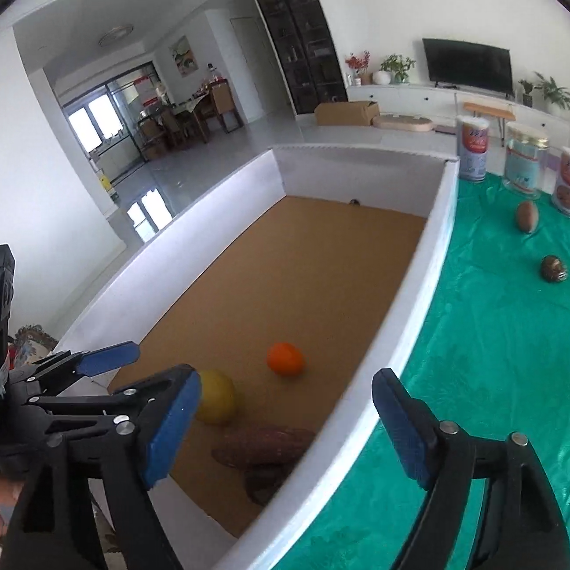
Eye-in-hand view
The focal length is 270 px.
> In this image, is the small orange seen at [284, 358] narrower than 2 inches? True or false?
true
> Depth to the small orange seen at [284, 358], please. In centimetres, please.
It's about 23.6 centimetres away.
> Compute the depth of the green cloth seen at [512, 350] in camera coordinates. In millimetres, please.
I'd say 187 millimetres.
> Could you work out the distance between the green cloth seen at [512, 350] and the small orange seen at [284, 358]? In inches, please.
It comes to 8.7 inches.
